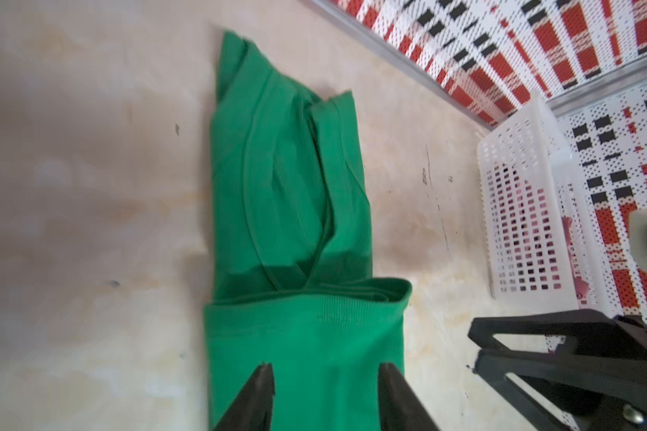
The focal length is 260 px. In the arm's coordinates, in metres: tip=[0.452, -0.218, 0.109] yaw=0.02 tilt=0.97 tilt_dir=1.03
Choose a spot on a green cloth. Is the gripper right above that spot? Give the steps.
Green cloth: pixel (300, 311)
Spot straight below the gripper: (247, 360)
Error right in the image ≈ 0.026 m
Error up in the image ≈ 0.024 m
Image right, in the arm's axes = (cos(yaw), sin(yaw)) = (cos(0.02), sin(0.02)) = (1.000, 0.020)
Image up, in the arm's axes = (-sin(yaw), cos(yaw)) = (-0.020, 1.000)
Move = error right * image right + error up * image up = 0.026 * (1.000, 0.020) + 0.024 * (-0.020, 1.000) = (0.026, 0.025) m
Target = tip + move = (0.452, -0.218) + (0.026, 0.025) = (0.478, -0.193) m
Length of the move = sqrt(0.026^2 + 0.025^2) = 0.036 m
Lined up (within 0.02 m)? 0.036 >= 0.02, so no
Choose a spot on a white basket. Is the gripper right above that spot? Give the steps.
White basket: pixel (531, 172)
Spot straight below the gripper: (247, 360)
Error right in the image ≈ 0.393 m
Error up in the image ≈ 0.213 m
Image right, in the arm's axes = (cos(yaw), sin(yaw)) = (cos(0.02), sin(0.02)) = (1.000, 0.020)
Image up, in the arm's axes = (-sin(yaw), cos(yaw)) = (-0.020, 1.000)
Move = error right * image right + error up * image up = 0.393 * (1.000, 0.020) + 0.213 * (-0.020, 1.000) = (0.389, 0.221) m
Target = tip + move = (0.452, -0.218) + (0.389, 0.221) = (0.841, 0.003) m
Length of the move = sqrt(0.389^2 + 0.221^2) = 0.447 m
Lined up (within 0.02 m)? 0.447 >= 0.02, so no
